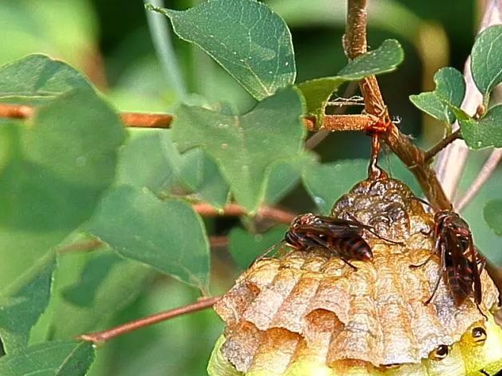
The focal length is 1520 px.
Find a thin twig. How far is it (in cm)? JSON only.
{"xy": [147, 320], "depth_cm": 23.4}
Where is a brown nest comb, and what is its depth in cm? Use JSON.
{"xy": [354, 320], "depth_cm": 20.1}
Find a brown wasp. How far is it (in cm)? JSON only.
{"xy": [331, 236], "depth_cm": 20.7}
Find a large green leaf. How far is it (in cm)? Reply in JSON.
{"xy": [35, 200], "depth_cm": 16.7}
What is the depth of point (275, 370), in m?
0.201
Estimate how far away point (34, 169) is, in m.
0.169
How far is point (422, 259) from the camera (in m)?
0.209
